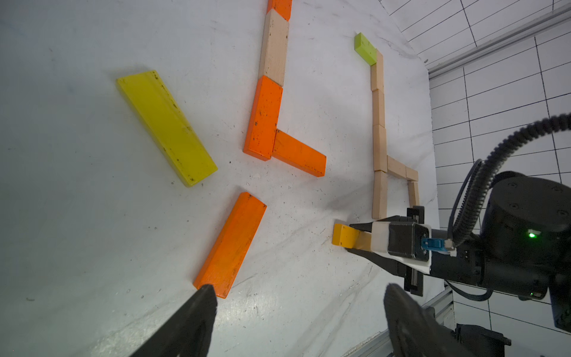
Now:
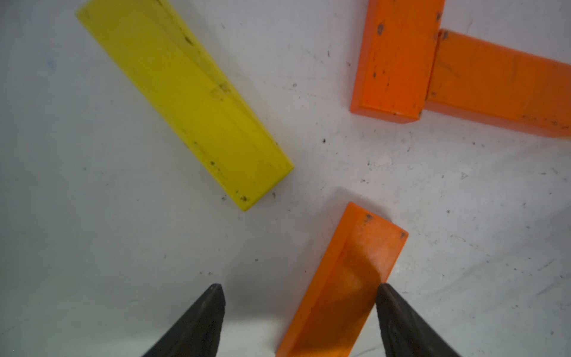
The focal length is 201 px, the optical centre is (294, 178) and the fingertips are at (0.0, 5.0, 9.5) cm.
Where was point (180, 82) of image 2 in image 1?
[167, 121]
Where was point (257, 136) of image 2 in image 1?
[202, 152]
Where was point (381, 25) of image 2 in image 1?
[256, 122]
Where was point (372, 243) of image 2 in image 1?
[251, 208]
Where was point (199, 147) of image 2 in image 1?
[171, 151]
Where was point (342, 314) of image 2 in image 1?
[236, 244]
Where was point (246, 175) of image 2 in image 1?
[194, 168]
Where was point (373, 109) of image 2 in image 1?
[253, 151]
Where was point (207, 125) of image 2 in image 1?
[178, 142]
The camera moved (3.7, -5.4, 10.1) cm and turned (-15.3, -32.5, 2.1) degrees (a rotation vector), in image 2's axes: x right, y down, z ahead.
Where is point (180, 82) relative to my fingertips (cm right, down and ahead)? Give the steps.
In image 1: (167, 121)
Lens distortion: small
With the camera's turn undone = (167, 121) rotated by (15.3, 32.5, -2.1) degrees = (287, 74)
Disparity in x = 287 - 180 = 107 px
Pixels from centre = 287 - 294 = -7 px
Depth = (focal length × move right - pixels from centre × move ahead) / disparity = (201 × 3.7 - (-7) × 10.1) / 107 = (743.7 - (-70.7)) / 107 = 814.4 / 107 = 7.6 cm
Right of the camera ≈ -4.4 cm
Down from the camera ≈ -3.4 cm
From the fingertips = (right, down, depth) - fingertips = (-4.4, -3.4, 7.6) - (0.0, 5.0, 9.5) = (-4.4, -8.4, -1.9) cm
Would closing now pinch that exact spot? no
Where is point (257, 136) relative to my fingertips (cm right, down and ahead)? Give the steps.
In image 1: (202, 152)
Lens distortion: small
With the camera's turn undone = (202, 152) rotated by (15.3, 32.5, -2.1) degrees = (319, 99)
Disparity in x = 319 - 257 = 62 px
Pixels from centre = 319 - 294 = 25 px
Depth = (focal length × move right - pixels from centre × move ahead) / disparity = (201 × 3.7 - 25 × 10.1) / 62 = (743.7 - 252.5) / 62 = 491.2 / 62 = 7.9 cm
Right of the camera = (x - centre x) × depth / focal length = (257 - 294) × 7.9 / 201 = -1.5 cm
Down from the camera = (y - centre y) × depth / focal length = (136 - 178) × 7.9 / 201 = -1.7 cm
From the fingertips = (right, down, depth) - fingertips = (-1.5, -1.7, 7.9) - (0.0, 5.0, 9.5) = (-1.5, -6.7, -1.6) cm
Would closing now pinch that exact spot? no
